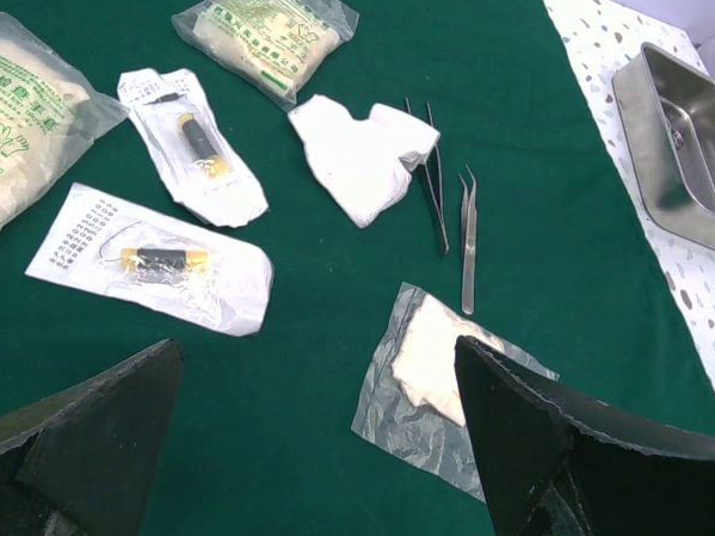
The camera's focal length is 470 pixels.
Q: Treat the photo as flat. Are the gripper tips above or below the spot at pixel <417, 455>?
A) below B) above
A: B)
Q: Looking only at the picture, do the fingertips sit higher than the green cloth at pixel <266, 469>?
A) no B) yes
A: B)
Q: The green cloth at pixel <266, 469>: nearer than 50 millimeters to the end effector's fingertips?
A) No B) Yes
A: A)
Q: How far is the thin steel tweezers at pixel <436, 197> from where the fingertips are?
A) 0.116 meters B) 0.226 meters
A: B)
